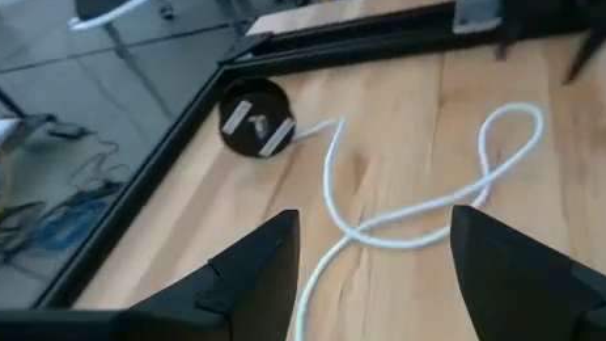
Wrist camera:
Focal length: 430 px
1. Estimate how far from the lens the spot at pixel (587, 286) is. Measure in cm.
about 6.1 centimeters
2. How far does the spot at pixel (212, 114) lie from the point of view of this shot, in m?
about 0.502 meters
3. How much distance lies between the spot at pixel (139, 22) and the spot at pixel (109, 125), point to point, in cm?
about 150.3 centimeters
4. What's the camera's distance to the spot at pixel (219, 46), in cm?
about 260.2 centimeters
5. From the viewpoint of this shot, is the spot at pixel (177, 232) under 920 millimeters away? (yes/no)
yes
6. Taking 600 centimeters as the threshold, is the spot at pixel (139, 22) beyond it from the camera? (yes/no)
no
